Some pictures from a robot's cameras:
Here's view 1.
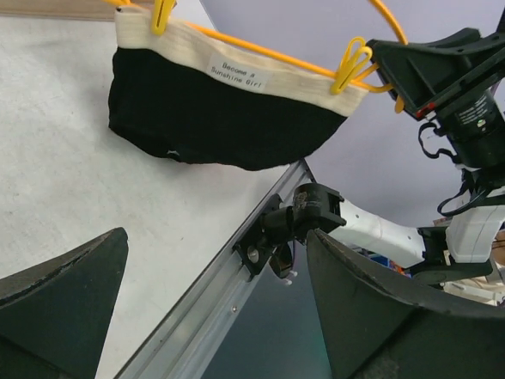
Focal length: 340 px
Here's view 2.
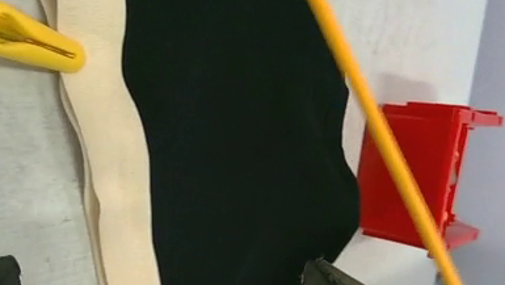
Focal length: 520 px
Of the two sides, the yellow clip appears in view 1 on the right.
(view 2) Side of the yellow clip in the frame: left.
